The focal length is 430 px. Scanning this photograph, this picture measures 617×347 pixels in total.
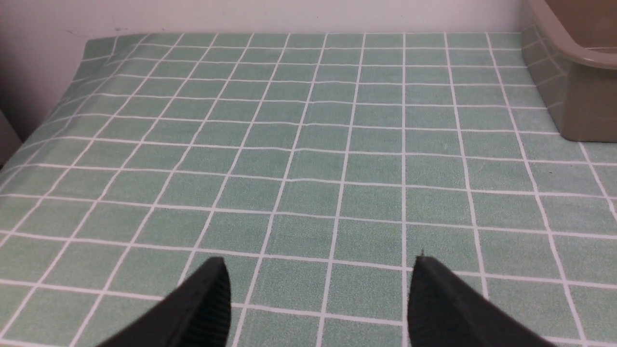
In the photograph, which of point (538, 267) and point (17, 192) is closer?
point (538, 267)

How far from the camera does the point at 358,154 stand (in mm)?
370

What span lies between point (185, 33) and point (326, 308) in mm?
458

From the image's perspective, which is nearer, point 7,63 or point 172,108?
point 172,108

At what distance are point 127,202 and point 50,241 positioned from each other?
5.8 cm

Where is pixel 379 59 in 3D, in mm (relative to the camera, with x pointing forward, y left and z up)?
(495, -78, 137)

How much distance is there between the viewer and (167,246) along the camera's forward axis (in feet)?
1.008

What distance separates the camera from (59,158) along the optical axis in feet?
1.286

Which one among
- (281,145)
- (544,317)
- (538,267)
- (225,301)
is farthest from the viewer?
(281,145)

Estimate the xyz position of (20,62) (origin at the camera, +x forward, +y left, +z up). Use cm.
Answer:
(64.2, 42.7, 17.3)

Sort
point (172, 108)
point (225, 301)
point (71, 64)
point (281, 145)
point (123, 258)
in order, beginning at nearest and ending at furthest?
point (225, 301)
point (123, 258)
point (281, 145)
point (172, 108)
point (71, 64)

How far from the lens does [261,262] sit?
0.291 m

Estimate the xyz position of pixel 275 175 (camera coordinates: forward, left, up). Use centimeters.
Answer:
(35.6, 2.9, 0.3)

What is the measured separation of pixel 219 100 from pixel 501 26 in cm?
35.1

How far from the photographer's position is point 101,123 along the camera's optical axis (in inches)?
16.94

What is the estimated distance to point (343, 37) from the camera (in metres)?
0.544

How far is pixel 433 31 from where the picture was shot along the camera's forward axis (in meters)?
0.542

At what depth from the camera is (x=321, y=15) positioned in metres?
0.550

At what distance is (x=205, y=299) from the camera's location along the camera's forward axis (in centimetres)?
9.6

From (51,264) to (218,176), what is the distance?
0.435 feet

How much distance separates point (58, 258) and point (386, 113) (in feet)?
0.969

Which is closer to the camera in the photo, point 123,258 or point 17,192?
point 123,258

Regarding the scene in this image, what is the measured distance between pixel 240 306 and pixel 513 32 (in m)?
0.465
